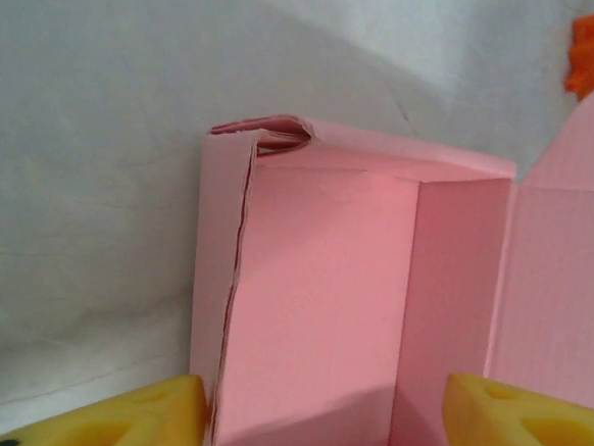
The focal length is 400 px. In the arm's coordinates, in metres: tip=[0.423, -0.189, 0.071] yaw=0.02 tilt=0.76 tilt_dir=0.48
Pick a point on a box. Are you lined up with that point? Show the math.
Box: at (327, 305)
Going straight down, the gripper lands at: (230, 341)
Gap right in the image ≈ 0.038 m
Gap up in the image ≈ 0.004 m
Image right, in the arm's axes = (cos(yaw), sin(yaw)) = (cos(0.02), sin(0.02)) = (1.000, 0.020)
Image up, in the arm's axes = (-sin(yaw), cos(yaw)) = (-0.020, 1.000)
Move = gap right * image right + gap up * image up = 0.038 * (1.000, 0.020) + 0.004 * (-0.020, 1.000) = (0.038, 0.005) m
Goal = tip + move = (0.423, -0.189) + (0.038, 0.005) = (0.461, -0.184) m
Distance to move = sqrt(0.038^2 + 0.005^2) = 0.038 m
Lined up (within 0.02 m)? 0.038 >= 0.02, so no
